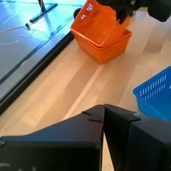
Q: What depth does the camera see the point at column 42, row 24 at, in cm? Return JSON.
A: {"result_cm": 270.3}
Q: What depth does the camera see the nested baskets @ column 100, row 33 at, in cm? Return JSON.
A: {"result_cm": 51.5}
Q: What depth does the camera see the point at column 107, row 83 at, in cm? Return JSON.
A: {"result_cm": 39.2}
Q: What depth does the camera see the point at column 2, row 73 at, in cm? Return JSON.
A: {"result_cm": 180.3}
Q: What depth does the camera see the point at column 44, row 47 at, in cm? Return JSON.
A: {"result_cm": 214.1}
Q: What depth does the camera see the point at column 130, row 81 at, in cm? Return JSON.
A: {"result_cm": 38.5}
